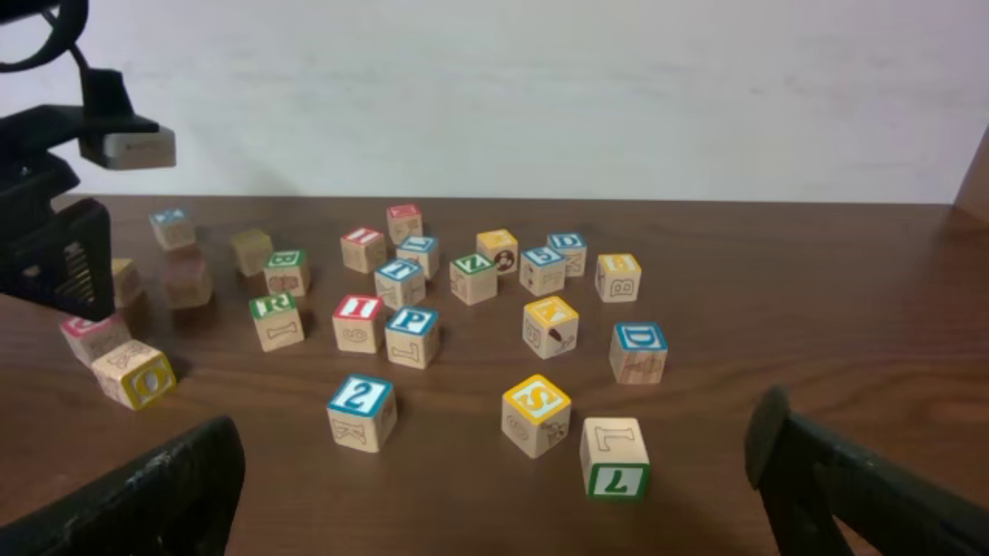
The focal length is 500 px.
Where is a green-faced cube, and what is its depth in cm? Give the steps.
Position in the image: (472, 269)
Edges: (473, 254), (473, 303)
Apparent size = 303 - 254 = 49 px
Actual size ≈ 4.1 cm
Distance = focal length * actual size / apparent size = 500 * 4.1 / 49 = 41.8 cm
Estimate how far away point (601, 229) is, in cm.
54.2
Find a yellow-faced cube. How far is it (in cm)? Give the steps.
Position in the image: (533, 402)
Edges: (511, 389), (561, 440)
Apparent size = sqrt((561 - 511)^2 + (440 - 389)^2) = 71 px
Actual size ≈ 4.1 cm
Distance = focal length * actual size / apparent size = 500 * 4.1 / 71 = 28.9 cm
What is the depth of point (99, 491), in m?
0.066
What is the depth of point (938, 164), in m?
0.584
